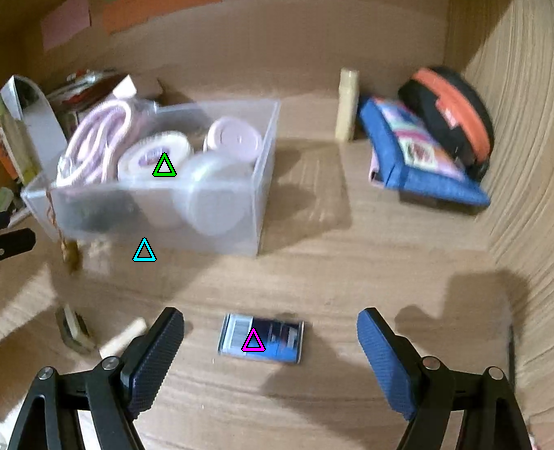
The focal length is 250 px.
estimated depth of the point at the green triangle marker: 0.178 m
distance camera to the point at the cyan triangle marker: 0.201 m
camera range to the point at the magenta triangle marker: 0.140 m
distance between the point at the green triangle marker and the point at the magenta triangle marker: 0.143 m
